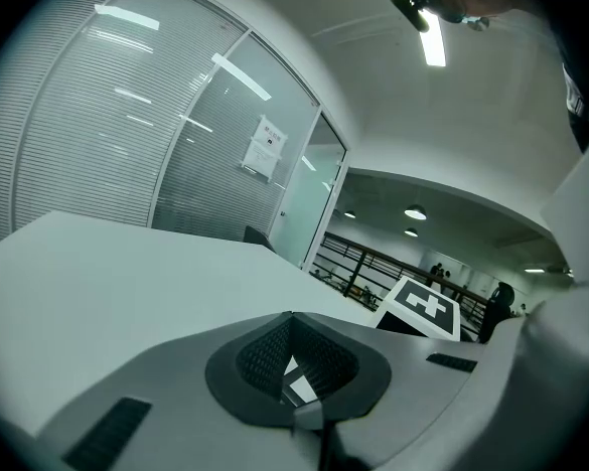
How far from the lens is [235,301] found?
0.299m

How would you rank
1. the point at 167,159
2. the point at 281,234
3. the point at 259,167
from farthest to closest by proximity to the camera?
the point at 281,234
the point at 259,167
the point at 167,159

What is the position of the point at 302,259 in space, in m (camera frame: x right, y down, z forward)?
(0.134, 0.390, 2.473)

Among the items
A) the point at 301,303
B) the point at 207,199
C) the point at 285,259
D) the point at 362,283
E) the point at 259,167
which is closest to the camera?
the point at 301,303

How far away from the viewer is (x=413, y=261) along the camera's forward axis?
4942 millimetres

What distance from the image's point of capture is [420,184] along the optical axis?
1.902m

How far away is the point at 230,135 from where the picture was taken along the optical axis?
1020mm

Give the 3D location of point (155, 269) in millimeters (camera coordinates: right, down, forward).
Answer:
(-311, 73, 263)

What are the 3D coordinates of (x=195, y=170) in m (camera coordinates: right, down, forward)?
(-0.713, -0.480, 0.944)

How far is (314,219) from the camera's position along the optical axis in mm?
2336

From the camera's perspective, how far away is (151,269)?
0.255 meters

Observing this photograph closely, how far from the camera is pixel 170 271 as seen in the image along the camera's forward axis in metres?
0.287

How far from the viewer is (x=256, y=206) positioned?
1.445 m

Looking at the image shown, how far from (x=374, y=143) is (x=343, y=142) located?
62.6 centimetres

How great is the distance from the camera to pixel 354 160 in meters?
2.420

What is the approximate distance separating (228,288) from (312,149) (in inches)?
75.78

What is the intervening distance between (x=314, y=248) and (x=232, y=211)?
158.5 centimetres

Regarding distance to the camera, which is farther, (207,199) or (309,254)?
(309,254)

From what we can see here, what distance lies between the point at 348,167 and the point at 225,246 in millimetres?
2569

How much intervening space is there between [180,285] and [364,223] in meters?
6.621

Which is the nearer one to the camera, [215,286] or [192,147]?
[215,286]

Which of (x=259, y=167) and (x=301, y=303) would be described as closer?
(x=301, y=303)

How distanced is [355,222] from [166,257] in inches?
260.14
